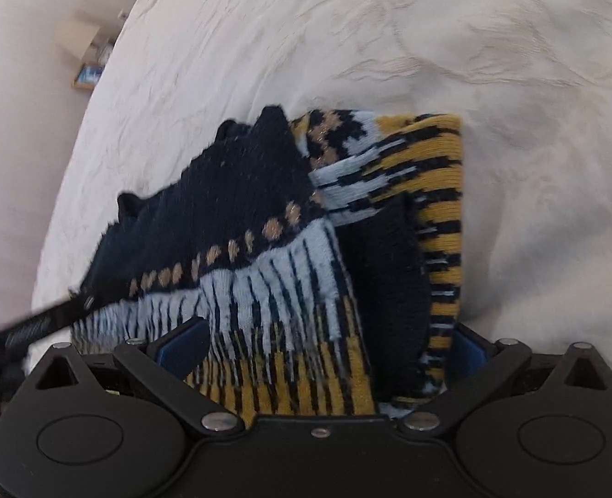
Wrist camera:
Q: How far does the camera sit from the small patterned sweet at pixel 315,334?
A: Can't see any small patterned sweet.
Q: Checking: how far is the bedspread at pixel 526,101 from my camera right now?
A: Approx. 111 millimetres.
